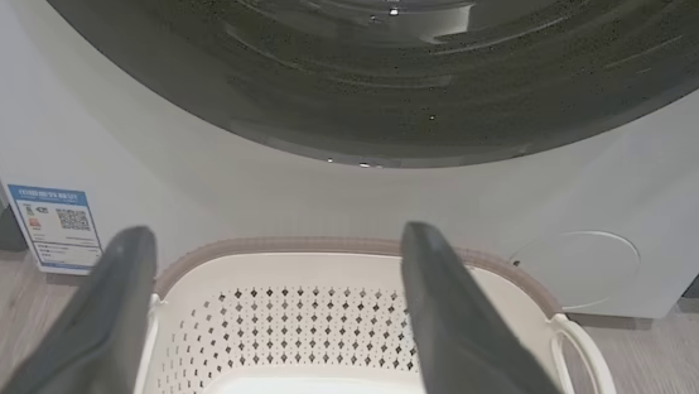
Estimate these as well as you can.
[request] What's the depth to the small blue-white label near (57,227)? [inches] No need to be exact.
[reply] 22in
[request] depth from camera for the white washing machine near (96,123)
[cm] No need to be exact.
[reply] 47cm
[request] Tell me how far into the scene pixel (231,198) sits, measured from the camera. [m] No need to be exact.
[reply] 0.52m
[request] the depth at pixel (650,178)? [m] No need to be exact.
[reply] 0.50m
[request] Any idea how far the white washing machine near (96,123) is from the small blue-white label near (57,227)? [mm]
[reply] 146mm
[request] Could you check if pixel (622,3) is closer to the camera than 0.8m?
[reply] yes
